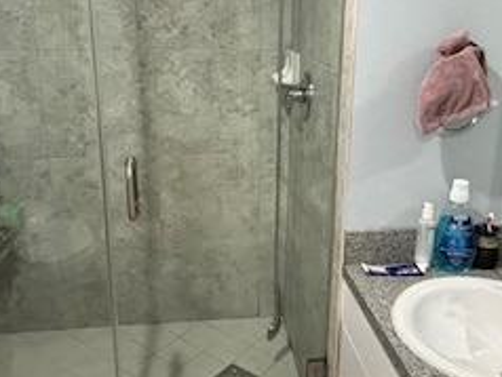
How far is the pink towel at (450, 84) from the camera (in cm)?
139.4
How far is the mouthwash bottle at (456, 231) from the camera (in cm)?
149.5
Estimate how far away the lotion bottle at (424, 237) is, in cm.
149.6
